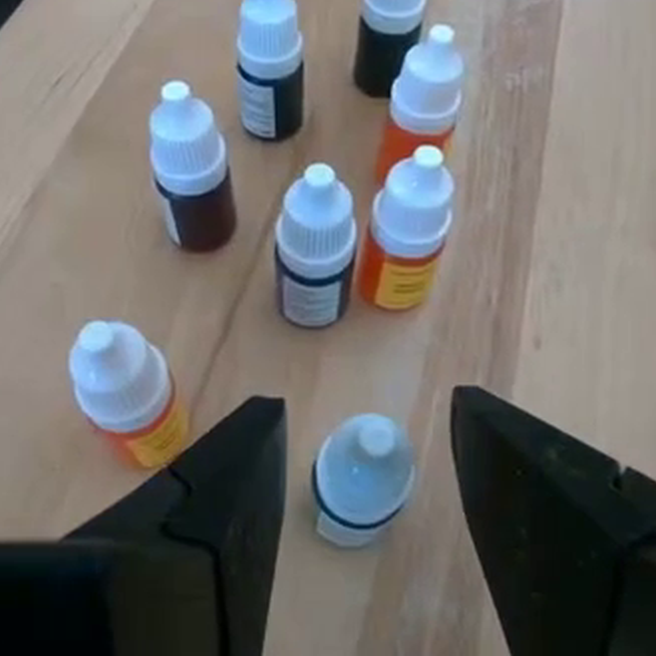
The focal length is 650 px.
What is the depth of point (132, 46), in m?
0.215
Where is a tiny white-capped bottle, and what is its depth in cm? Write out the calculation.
Location: (126, 387)
Edge pixels: (94, 424), (164, 361)
Span in the image = √((164 - 94)² + (424 - 361)²) = 94 px
True span ≈ 1.7 cm
Depth = focal length × true span / span in the image = 650 × 1.7 / 94 = 11.8 cm
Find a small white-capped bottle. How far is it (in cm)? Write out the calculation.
Location: (316, 230)
Edge pixels: (276, 245), (355, 245)
Span in the image = 355 - 276 = 79 px
True span ≈ 1.7 cm
Depth = focal length × true span / span in the image = 650 × 1.7 / 79 = 14.0 cm
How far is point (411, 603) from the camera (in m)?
0.134
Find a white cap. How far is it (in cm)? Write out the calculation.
Location: (272, 40)
Edge pixels: (240, 23), (296, 23)
Span in the image = 296 - 240 = 56 px
True span ≈ 1.4 cm
Depth = focal length × true span / span in the image = 650 × 1.4 / 56 = 16.2 cm
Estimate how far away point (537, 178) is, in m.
0.191
